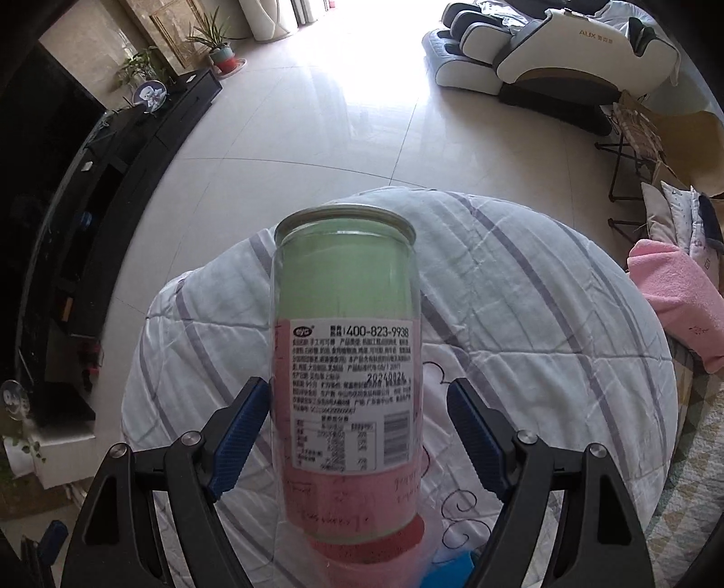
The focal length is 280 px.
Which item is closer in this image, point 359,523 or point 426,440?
point 359,523

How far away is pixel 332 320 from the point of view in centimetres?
9.3

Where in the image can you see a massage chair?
(566,59)

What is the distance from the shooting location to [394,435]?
0.296 ft

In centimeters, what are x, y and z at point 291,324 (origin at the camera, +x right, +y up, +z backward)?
(-2.3, -0.5, -9.7)

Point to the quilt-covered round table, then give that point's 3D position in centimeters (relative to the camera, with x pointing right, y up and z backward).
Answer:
(566, 326), at (13.5, -1.0, -14.2)

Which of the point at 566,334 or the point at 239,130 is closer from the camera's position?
the point at 566,334

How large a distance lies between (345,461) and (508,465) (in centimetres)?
5.3

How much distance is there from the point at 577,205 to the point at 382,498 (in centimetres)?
135.9

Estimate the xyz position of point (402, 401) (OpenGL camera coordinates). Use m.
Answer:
(0.016, -0.032, -0.093)

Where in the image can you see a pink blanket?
[674, 290]

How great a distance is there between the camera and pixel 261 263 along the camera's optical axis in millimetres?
167

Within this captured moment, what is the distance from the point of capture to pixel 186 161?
3.519 feet

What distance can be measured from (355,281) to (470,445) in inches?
2.91

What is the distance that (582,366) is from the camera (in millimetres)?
137

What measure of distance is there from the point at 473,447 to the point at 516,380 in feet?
0.25

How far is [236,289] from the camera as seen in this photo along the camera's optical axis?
0.541 ft

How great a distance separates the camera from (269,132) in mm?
1052

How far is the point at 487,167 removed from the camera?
940 millimetres

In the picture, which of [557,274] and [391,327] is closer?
[391,327]
